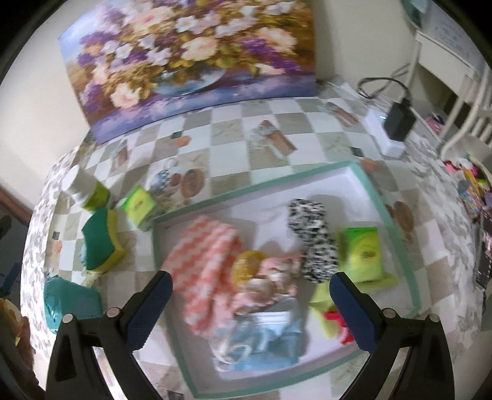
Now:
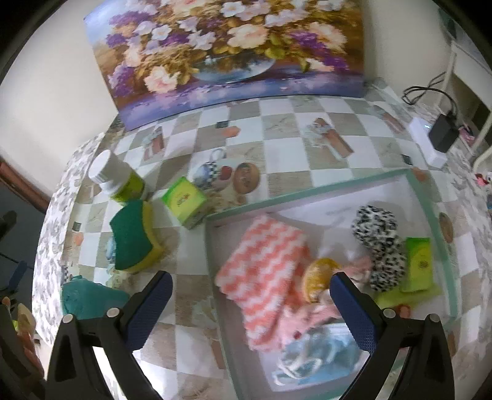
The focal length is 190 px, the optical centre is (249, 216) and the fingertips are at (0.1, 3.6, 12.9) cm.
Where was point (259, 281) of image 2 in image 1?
[195, 272]
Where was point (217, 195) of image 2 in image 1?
[168, 200]
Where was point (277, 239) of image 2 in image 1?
[210, 235]
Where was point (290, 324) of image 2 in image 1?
[221, 311]
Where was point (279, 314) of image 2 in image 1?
[211, 302]
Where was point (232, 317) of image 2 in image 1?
[176, 307]
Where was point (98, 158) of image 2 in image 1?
[69, 173]
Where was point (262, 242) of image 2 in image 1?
[198, 238]
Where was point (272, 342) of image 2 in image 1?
[209, 329]
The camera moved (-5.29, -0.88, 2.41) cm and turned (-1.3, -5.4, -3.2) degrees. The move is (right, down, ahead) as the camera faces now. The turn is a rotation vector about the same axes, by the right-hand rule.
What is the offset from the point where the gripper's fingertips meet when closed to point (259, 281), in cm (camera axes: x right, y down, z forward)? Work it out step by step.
Same point in image 1: (195, 272)
Lens distortion: too large to triangulate
Depth by eye ≈ 17.4 cm
Right of the camera ≈ 1.0 cm
Down from the camera ≈ 6.1 cm
Offset = (right, down, depth) − fingertips = (1.0, 6.1, 17.4) − (0.1, 3.6, 12.9) = (0.9, 2.5, 4.5) cm
Between the fingers? no
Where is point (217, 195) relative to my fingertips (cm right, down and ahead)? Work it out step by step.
Same point in image 1: (168, 200)
Lens distortion: too large to triangulate
Depth by eye ≈ 25.6 cm
Right of the camera = (x − centre x) × depth / focal length = (217 − 249) × 25.6 / 190 = -4.3 cm
Down from the camera = (y − centre y) × depth / focal length = (195 − 216) × 25.6 / 190 = -2.8 cm
Offset = (right, down, depth) − fingertips = (-4.3, -2.8, 25.6) − (0.1, 3.6, 12.9) = (-4.4, -6.4, 12.7) cm
Between the fingers? no
